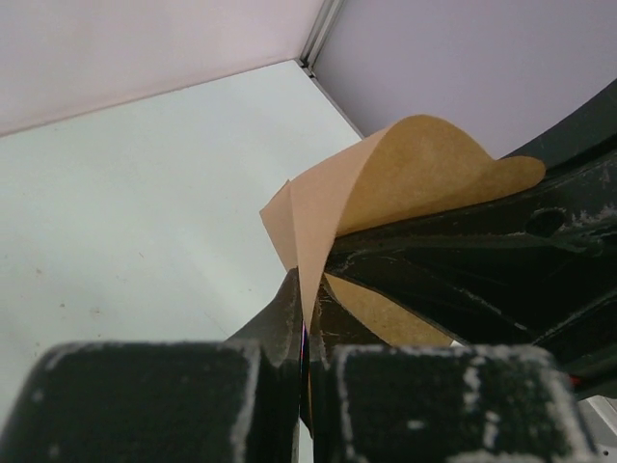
Prompt: distance from camera to the spot at (468,35)? Use inches. A rough figure will do.
Response: 24 inches

Prompt: What's nearer the camera in this picture, the spot at (7,191) or the spot at (408,83)?
Response: The spot at (7,191)

Prompt: Does the spot at (101,67) or the spot at (235,75) sit farther from the camera?
Response: The spot at (235,75)

Prompt: Need depth of the spot at (32,165) from the camera. Use inches. A rough figure will do.
Response: 19 inches

Prompt: Camera-to-spot at (335,40) range? Use inches. A rough figure will do.
Response: 31 inches

Prompt: Report the point-to-point distance between the spot at (468,35) and the spot at (7,191). Use inches. A rough figure will do.
Response: 28 inches

